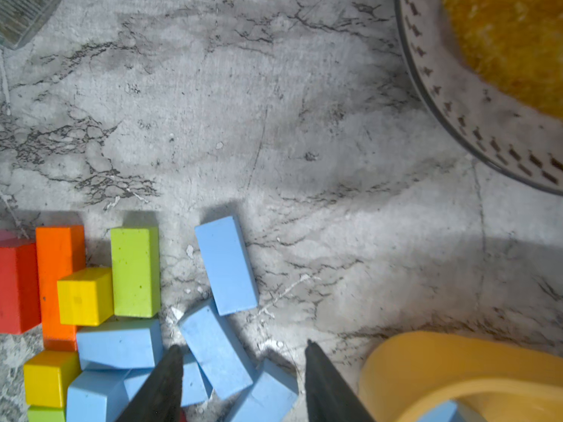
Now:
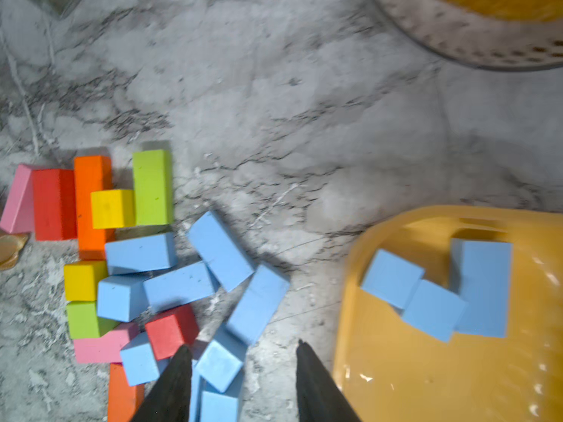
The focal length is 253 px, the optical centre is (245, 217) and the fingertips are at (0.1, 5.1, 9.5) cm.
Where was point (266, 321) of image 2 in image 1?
out of view
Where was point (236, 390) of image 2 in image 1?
out of view
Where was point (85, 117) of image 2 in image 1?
[50, 173]
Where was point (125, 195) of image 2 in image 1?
[101, 286]
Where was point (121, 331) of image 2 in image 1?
out of view
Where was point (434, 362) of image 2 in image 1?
out of view
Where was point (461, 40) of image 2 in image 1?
[510, 136]
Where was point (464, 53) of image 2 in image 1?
[509, 159]
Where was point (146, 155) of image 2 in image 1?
[127, 234]
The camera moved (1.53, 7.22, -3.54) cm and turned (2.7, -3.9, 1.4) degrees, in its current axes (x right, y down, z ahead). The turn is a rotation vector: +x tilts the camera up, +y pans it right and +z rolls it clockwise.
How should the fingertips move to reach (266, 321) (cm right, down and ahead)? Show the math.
Same point in image 1: out of view, so can't triangulate
Depth by eye ≈ 20.6 cm
Right of the camera ≈ 1.7 cm
Down from the camera ≈ 7.9 cm
Offset = (right, down, depth) − fingertips = (1.7, 7.9, 20.6) − (0.1, 5.1, 9.5) = (1.6, 2.8, 11.1) cm
Would the fingertips close on that exact spot? no
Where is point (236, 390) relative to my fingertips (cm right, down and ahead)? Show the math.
Same point in image 1: out of view, so can't triangulate
Depth by eye ≈ 20.6 cm
Right of the camera ≈ -0.7 cm
Down from the camera ≈ 13.1 cm
Offset = (right, down, depth) − fingertips = (-0.7, 13.1, 20.6) − (0.1, 5.1, 9.5) = (-0.8, 8.0, 11.1) cm
Would the fingertips close on that exact spot? no
